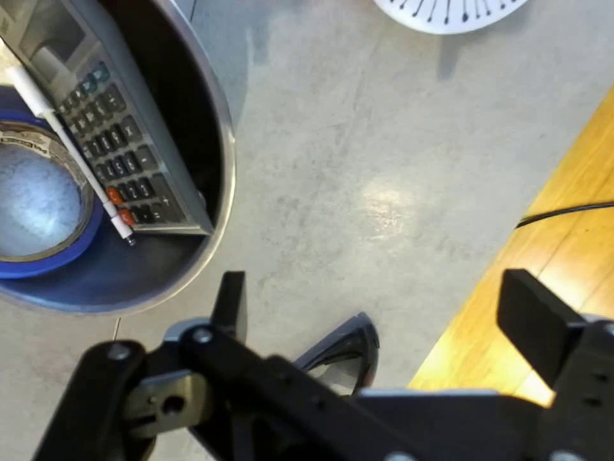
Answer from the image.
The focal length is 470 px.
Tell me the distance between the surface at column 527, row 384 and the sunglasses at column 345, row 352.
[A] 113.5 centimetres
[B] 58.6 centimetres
[A]
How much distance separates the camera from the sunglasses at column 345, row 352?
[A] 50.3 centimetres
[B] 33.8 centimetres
[B]
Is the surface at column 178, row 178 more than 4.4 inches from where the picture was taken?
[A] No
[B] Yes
[B]
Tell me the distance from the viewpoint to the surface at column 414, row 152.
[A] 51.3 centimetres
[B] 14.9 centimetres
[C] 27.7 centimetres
[C]
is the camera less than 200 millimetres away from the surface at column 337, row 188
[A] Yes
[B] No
[B]
